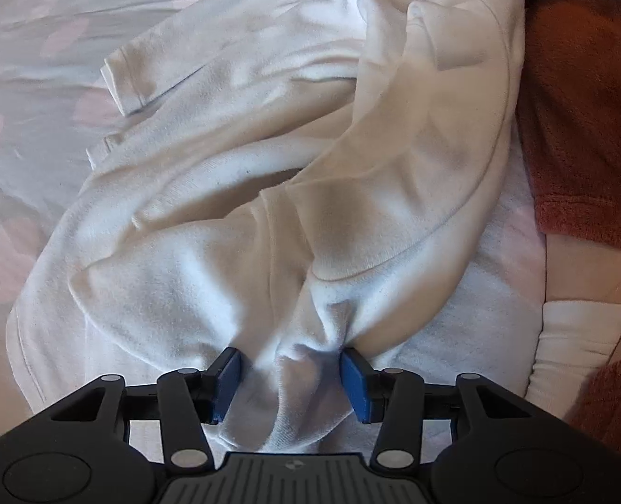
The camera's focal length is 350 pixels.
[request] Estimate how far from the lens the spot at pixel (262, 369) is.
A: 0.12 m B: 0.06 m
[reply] A: 0.12 m
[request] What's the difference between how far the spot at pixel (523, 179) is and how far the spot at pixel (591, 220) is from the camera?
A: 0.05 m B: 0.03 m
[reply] A: 0.05 m
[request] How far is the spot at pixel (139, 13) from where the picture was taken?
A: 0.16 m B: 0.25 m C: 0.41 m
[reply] B: 0.25 m
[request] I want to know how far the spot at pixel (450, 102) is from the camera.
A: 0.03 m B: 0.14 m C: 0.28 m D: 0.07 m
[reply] B: 0.14 m
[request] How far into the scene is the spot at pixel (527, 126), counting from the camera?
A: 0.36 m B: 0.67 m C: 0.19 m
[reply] C: 0.19 m
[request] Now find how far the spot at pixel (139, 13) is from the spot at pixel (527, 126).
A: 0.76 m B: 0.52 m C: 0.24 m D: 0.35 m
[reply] D: 0.35 m
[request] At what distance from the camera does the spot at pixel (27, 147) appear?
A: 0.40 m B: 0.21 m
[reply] B: 0.21 m
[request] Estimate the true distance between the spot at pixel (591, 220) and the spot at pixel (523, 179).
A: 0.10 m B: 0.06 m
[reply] B: 0.06 m
